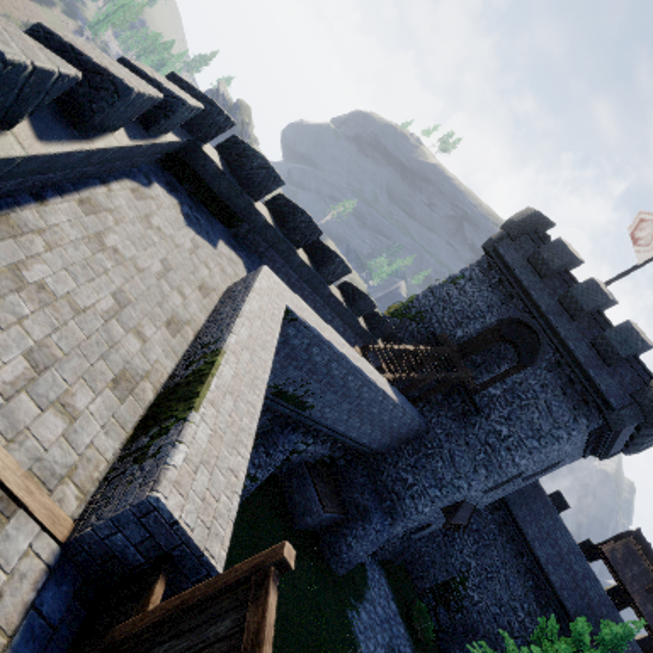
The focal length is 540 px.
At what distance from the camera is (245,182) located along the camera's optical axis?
14680 mm

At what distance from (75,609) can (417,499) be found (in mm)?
23191

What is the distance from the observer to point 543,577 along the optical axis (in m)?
35.2

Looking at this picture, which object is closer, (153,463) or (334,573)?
(153,463)

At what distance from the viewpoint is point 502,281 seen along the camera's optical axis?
27704mm

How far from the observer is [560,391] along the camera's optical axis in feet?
83.2

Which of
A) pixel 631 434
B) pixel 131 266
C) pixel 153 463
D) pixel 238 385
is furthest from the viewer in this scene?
pixel 631 434

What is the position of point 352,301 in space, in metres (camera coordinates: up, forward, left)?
(1.10, 22.66, -1.09)

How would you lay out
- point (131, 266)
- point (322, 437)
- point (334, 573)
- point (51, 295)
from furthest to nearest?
point (334, 573), point (322, 437), point (131, 266), point (51, 295)

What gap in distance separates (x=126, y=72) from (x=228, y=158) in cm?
751

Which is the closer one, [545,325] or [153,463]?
[153,463]

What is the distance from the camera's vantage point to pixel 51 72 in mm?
4455

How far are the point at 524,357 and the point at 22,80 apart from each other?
26347 mm

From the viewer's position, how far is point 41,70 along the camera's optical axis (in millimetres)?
4299

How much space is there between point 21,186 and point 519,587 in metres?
38.0

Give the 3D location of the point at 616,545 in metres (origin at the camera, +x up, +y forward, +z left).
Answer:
(-13.42, 35.09, -17.98)

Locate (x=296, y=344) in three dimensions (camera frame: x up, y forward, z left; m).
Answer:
(-0.42, 14.20, 0.78)

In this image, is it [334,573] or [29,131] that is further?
[334,573]

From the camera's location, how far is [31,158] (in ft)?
17.7

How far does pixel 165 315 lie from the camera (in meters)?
8.84

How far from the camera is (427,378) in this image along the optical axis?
2323cm

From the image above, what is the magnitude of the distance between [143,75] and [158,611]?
824cm

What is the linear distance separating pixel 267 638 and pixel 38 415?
3235 mm
